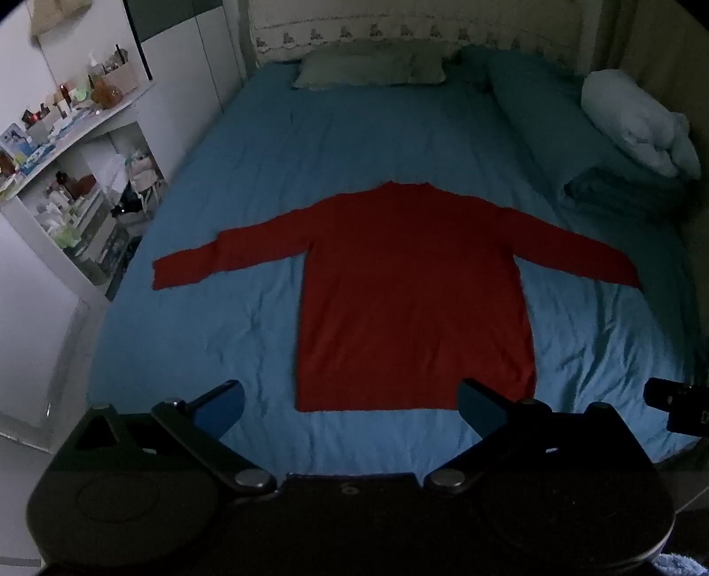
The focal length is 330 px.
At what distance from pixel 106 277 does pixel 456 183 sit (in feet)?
4.548

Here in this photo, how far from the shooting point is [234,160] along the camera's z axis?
3.085 ft

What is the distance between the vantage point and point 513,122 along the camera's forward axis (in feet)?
3.338

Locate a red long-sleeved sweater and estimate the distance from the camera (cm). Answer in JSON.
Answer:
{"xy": [412, 301], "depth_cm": 66.6}

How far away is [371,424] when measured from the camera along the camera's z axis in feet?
1.746

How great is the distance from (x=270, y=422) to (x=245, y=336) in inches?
6.77

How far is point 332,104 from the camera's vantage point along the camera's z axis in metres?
1.131

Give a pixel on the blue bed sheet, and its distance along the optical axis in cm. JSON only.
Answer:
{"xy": [221, 336], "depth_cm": 59.9}

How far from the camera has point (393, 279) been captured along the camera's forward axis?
2.269ft

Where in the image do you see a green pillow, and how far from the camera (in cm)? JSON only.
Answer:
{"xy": [368, 69], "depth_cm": 122.3}

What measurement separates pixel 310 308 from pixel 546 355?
50.3cm

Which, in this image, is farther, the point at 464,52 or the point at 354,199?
the point at 464,52

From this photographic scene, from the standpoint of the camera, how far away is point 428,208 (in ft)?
2.669

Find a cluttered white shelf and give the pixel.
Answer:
[75, 177]

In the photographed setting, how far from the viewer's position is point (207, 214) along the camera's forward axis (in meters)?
0.793

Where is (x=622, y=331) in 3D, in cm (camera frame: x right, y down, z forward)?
(63.5, 7.2, 62.3)

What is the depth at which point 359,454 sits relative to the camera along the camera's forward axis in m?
0.505

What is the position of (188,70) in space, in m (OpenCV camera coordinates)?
(-0.784, -1.053, 1.088)

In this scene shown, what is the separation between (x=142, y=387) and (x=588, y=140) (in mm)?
1258

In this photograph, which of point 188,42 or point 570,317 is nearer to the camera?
point 570,317

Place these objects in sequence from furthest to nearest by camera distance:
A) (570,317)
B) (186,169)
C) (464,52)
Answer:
(464,52) → (186,169) → (570,317)
